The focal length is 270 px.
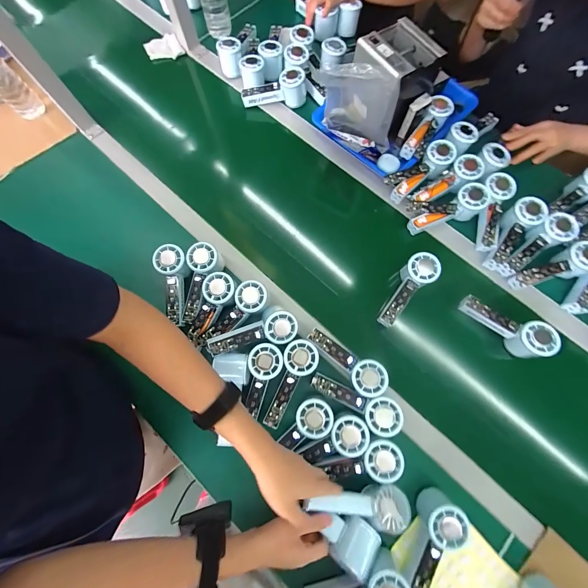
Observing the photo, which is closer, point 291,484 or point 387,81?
point 291,484

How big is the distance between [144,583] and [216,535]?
0.10m

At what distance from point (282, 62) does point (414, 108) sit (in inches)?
12.77

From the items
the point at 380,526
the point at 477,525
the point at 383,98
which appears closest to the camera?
the point at 380,526

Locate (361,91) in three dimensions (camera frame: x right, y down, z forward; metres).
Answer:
(0.134, -0.402, 0.536)

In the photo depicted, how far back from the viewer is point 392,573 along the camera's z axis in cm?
36.9

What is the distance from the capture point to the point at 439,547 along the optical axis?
0.38 metres

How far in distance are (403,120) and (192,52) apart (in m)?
0.56

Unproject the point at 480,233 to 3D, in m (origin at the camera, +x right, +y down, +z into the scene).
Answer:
(0.367, -0.120, 0.530)

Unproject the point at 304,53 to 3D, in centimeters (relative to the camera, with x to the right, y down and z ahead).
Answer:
(2.4, -55.4, 62.0)

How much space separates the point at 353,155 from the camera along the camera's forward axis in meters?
0.58

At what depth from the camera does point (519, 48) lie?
0.67 meters

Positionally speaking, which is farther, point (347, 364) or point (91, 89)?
point (91, 89)

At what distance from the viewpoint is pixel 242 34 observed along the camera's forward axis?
2.163ft

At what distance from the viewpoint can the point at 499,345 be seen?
20.45 inches

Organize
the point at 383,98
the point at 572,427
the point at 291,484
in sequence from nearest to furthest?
the point at 291,484, the point at 383,98, the point at 572,427

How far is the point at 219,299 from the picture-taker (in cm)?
47.7

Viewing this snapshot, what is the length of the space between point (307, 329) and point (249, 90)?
0.57m

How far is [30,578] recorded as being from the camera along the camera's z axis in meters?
0.25

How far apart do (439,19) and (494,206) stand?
3.945 ft

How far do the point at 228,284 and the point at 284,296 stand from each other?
4.38 inches

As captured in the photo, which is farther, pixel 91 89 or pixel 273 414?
pixel 91 89

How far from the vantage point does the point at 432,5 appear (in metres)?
1.16
